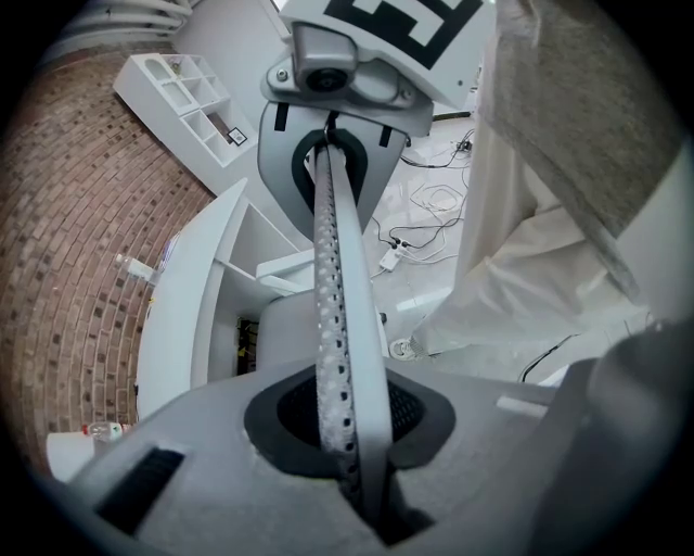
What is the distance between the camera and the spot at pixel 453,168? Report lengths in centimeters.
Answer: approximately 115 cm
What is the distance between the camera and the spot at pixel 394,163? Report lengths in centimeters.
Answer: approximately 10 cm
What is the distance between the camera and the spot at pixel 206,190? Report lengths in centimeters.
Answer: approximately 102 cm
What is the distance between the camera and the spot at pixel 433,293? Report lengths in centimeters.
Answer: approximately 82 cm
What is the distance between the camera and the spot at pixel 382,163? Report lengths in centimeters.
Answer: approximately 10 cm
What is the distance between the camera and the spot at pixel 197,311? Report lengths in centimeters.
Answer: approximately 28 cm
